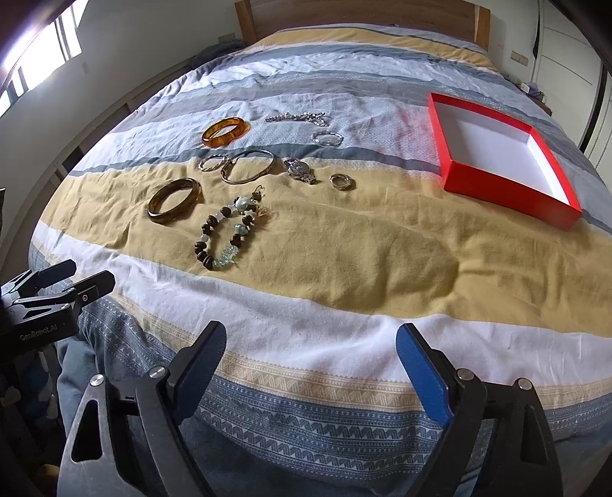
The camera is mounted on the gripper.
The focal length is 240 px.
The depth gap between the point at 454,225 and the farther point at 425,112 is 0.12 metres.
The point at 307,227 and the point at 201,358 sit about 0.14 metres from each other.
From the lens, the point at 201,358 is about 0.08 metres away.
